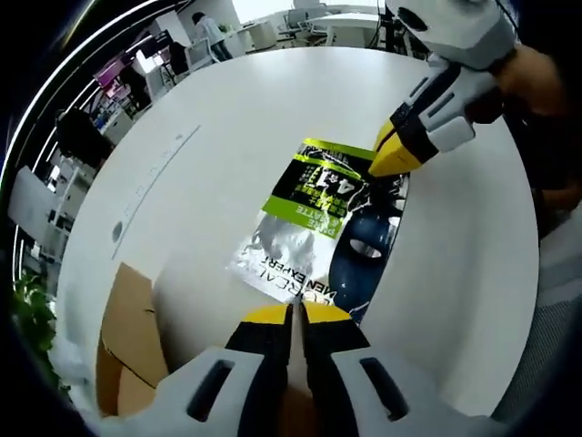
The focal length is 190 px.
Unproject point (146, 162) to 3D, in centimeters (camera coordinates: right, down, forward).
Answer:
(-31.5, -11.4, 29.8)

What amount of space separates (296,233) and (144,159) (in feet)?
1.295

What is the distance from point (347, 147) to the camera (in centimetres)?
19.0

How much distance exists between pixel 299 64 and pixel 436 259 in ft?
1.521

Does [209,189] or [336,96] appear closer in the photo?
[209,189]

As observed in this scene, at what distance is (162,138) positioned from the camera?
1.074ft

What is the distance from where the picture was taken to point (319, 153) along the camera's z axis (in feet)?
0.638

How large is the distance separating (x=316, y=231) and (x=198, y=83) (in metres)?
0.673

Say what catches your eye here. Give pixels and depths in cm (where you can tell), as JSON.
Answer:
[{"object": "white round table", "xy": [226, 137], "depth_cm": 25.2}, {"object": "brown cardboard shoe box", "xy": [127, 341]}, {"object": "foil pouch", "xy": [314, 228], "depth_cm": 15.9}]

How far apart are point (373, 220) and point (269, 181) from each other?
109 millimetres

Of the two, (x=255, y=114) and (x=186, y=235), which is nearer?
(x=186, y=235)

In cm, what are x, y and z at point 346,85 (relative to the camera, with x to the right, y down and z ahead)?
(8.3, -22.1, 26.0)

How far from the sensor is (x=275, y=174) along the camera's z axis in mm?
197

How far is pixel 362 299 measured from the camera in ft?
0.417

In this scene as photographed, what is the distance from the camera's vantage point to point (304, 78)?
29.7 cm

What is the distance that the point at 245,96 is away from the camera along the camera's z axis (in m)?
0.306

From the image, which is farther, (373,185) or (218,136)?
(218,136)

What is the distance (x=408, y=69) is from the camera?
272 mm
